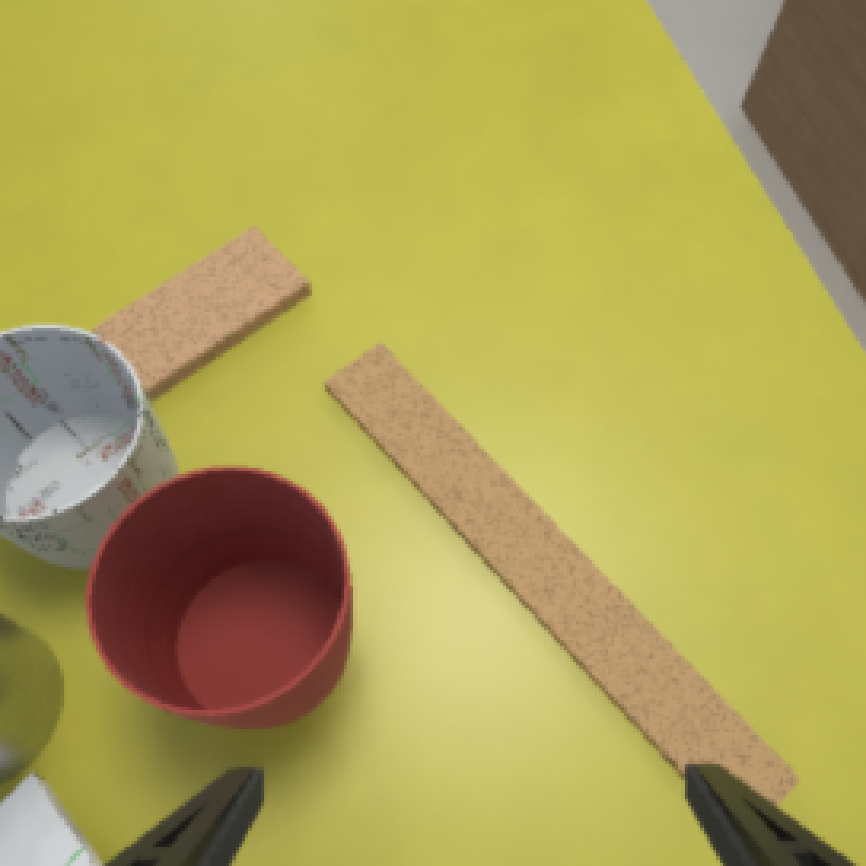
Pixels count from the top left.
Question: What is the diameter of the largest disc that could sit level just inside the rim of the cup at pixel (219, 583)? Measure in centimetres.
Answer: About 8 cm

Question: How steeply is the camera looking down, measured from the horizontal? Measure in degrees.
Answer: About 63°

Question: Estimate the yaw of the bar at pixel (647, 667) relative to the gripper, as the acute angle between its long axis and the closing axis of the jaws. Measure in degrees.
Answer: About 49°

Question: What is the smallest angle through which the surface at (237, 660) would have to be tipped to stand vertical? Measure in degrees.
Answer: About 90°

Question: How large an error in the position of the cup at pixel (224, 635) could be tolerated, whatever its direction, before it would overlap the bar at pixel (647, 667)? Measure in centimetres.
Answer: About 5 cm

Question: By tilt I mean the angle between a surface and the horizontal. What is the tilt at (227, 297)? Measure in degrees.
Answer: About 0°

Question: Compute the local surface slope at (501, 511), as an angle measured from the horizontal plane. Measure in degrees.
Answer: About 0°

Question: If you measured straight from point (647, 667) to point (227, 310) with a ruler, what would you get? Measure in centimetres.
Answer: About 24 cm

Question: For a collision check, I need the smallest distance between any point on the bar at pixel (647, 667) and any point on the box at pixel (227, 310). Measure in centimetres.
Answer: About 4 cm

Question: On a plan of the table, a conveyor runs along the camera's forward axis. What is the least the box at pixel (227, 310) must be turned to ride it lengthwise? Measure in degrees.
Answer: About 48°

